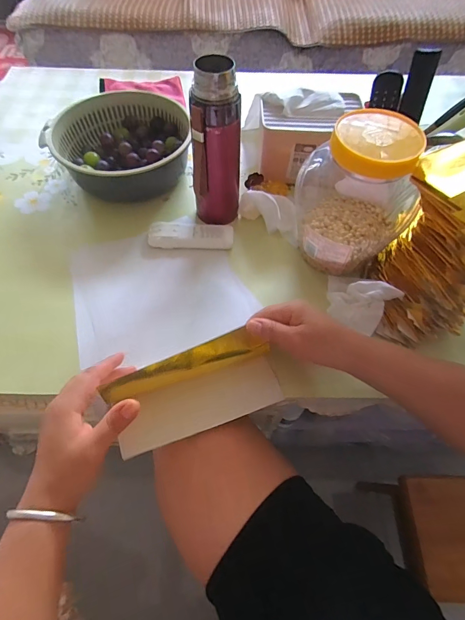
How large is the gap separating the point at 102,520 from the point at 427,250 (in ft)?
3.41

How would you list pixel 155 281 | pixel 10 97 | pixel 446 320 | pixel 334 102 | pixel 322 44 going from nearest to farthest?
pixel 446 320 → pixel 155 281 → pixel 334 102 → pixel 10 97 → pixel 322 44

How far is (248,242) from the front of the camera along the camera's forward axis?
21.10 inches

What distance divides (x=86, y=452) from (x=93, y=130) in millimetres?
559

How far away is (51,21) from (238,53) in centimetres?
58.2

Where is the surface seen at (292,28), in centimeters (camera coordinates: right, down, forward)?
(19.1, -89.3, 110.2)

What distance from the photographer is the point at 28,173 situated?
61.2 centimetres

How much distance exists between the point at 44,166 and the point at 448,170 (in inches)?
24.86

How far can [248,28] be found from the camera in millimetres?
1085

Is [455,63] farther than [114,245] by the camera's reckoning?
Yes

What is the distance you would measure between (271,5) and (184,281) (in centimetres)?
119.2

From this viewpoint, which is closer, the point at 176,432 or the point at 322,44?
the point at 176,432

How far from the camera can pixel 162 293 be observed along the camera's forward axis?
0.48m

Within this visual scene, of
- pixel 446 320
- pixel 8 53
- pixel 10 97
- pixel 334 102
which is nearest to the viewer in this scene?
pixel 446 320

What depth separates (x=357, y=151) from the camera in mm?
366

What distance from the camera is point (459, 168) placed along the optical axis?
13.82 inches

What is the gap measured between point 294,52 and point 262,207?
2.970 ft

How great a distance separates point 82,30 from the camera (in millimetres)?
1097

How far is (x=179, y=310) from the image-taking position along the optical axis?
470 mm

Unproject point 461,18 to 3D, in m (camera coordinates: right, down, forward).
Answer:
(0.720, -0.917, 1.093)

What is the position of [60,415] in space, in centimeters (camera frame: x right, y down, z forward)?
(-15.6, 9.6, 31.4)

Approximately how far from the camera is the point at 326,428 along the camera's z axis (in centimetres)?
75.2

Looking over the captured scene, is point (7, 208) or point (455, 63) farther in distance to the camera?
point (455, 63)
